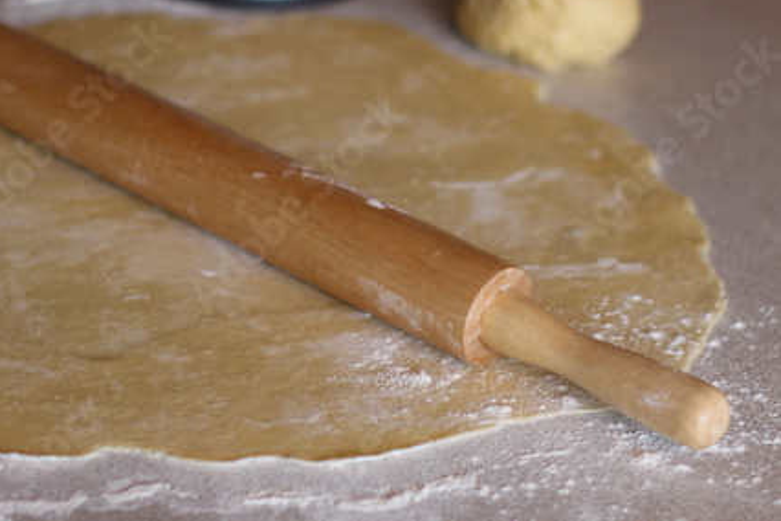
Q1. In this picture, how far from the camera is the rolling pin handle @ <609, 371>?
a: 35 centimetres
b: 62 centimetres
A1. b: 62 centimetres

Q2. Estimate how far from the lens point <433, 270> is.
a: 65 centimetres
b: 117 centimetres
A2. a: 65 centimetres

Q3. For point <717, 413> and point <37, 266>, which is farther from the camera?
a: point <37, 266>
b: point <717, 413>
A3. a: point <37, 266>

